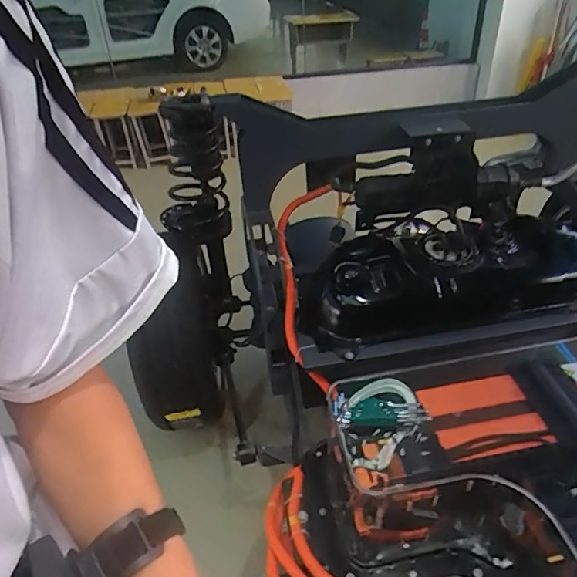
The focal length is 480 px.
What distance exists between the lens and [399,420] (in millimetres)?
848

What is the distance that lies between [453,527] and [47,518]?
80.9 cm

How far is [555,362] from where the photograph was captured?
0.964 m

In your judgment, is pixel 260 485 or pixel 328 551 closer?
pixel 328 551

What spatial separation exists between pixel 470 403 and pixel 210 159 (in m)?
0.818

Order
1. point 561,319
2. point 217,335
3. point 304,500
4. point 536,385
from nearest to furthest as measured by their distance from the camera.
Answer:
point 536,385 → point 304,500 → point 561,319 → point 217,335

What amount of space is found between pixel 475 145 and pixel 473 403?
650 millimetres

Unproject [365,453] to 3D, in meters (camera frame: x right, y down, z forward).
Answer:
(0.131, 0.283, 0.819)

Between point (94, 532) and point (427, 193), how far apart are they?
3.451 ft

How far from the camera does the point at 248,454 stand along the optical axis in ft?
3.804

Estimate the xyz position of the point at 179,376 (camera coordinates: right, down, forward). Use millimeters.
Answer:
(-280, 226, 1237)

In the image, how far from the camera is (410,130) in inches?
47.33

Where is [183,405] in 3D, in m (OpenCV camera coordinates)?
(-0.273, 0.305, 1.261)

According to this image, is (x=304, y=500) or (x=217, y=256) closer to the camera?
(x=304, y=500)

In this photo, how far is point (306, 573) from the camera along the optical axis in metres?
0.885

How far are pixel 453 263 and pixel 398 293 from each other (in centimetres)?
17.2

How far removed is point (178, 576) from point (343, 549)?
68.9 cm

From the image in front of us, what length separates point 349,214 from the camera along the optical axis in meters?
1.274

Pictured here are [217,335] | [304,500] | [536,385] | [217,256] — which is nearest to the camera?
[536,385]

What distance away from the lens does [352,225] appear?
1291mm

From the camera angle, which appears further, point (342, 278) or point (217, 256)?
point (217, 256)

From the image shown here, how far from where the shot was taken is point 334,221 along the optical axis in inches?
52.28

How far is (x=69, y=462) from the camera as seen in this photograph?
354 mm
